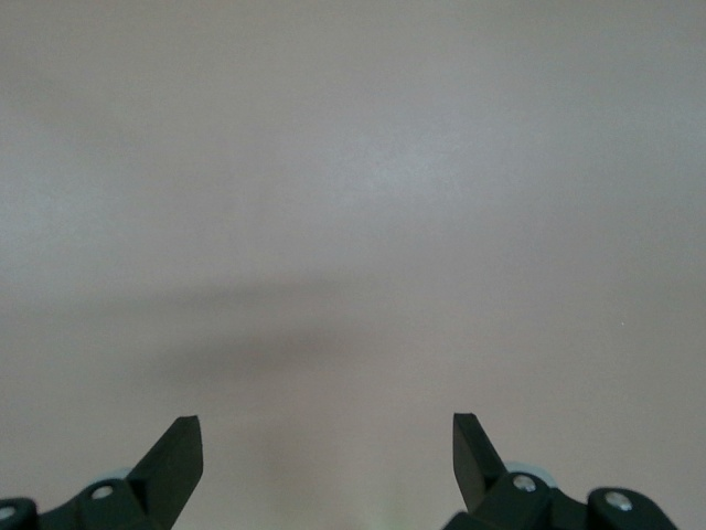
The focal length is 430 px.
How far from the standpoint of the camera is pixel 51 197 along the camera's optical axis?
0.621m

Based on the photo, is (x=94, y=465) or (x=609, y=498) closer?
(x=609, y=498)

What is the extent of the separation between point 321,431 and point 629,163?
0.607 meters

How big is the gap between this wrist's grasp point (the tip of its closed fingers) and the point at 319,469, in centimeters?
56.9

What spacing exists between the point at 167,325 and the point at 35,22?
45.8 cm

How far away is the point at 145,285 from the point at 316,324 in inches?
10.33

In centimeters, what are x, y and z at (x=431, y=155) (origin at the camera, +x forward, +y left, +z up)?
(61.8, -11.0, 16.2)

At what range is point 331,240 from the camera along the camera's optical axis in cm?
62.8

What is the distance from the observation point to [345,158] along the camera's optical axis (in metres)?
0.619

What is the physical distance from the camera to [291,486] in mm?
671

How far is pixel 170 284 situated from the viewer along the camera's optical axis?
0.634 metres

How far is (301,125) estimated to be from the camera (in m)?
0.613

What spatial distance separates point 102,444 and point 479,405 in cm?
59.0

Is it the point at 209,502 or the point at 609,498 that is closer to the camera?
the point at 609,498

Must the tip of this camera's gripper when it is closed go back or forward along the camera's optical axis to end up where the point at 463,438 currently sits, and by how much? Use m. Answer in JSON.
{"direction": "back", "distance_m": 0.030}

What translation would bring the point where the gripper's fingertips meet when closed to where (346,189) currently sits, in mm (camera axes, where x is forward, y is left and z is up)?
(457, 2, 172)

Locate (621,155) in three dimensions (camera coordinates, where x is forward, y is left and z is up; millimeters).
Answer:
(613, -385, 162)

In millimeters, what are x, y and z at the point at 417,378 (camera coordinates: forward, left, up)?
(652, -94, -170)

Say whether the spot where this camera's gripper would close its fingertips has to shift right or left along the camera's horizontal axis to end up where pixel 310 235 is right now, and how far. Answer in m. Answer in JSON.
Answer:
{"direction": "left", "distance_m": 0.056}

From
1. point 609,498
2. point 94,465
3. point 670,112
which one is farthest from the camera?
point 94,465

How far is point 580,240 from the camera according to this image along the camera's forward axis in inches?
24.72

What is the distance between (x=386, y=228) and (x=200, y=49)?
1.193ft

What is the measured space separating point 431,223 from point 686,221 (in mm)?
377

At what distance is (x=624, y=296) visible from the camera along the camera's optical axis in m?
0.638

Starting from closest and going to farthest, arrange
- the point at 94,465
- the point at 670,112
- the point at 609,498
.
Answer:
the point at 609,498 < the point at 670,112 < the point at 94,465

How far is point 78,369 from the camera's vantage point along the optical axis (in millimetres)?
649
